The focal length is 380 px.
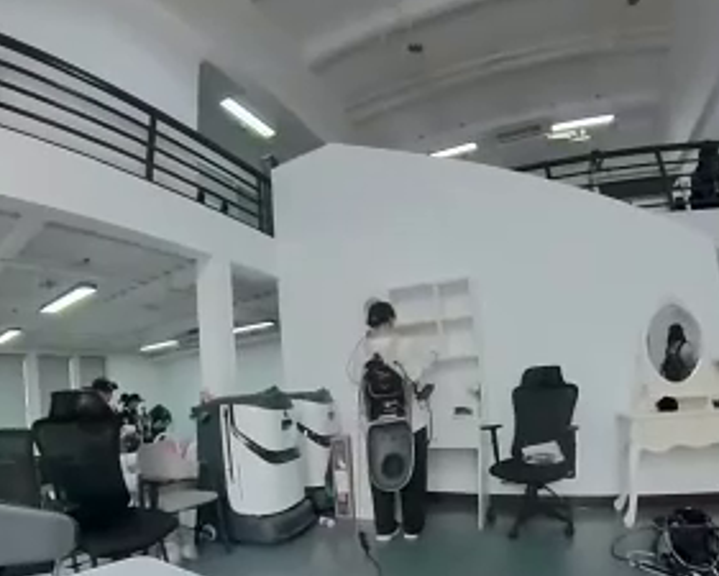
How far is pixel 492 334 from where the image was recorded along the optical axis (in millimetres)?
3021

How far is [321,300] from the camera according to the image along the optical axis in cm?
364.6

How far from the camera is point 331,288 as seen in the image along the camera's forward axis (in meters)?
3.641

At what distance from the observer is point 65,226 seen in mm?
2589

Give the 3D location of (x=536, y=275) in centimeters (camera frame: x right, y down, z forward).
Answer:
(138.2, -13.9, 301.6)

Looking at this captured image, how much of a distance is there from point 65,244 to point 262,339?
11.130 feet

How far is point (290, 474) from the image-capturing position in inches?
95.18

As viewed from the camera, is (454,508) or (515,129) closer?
(454,508)

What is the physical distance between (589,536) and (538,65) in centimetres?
601.4

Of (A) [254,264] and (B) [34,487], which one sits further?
(A) [254,264]

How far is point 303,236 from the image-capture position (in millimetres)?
3894

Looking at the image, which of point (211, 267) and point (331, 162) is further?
point (331, 162)

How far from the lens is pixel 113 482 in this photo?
162.6 centimetres

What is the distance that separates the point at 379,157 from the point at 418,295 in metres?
1.428

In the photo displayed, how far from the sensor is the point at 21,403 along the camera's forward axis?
14.173ft

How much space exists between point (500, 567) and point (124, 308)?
4.804 meters

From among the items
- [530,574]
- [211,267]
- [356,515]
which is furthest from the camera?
[211,267]

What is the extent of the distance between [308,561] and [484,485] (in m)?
1.389

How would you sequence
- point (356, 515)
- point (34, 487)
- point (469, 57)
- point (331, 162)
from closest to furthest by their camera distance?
point (34, 487)
point (356, 515)
point (331, 162)
point (469, 57)

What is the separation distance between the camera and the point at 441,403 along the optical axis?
118.02 inches

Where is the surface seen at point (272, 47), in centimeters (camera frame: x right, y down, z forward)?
(-102.7, -317.1, 482.8)

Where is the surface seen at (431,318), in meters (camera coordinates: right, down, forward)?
(0.588, 0.240, 3.183)

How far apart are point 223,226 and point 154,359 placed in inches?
144.96
